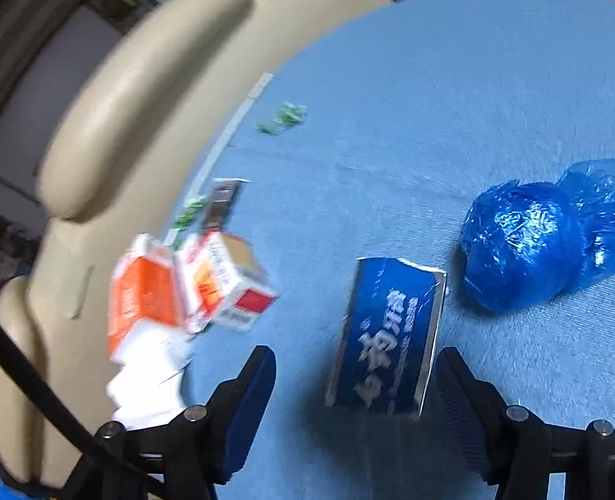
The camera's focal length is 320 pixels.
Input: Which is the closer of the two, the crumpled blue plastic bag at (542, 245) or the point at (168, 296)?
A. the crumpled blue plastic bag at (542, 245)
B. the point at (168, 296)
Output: A.
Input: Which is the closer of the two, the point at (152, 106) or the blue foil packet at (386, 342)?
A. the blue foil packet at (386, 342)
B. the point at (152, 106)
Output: A.
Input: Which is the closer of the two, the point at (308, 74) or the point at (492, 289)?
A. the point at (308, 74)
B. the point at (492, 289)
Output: B.
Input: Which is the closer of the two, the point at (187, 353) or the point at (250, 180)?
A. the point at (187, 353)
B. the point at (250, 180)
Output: A.
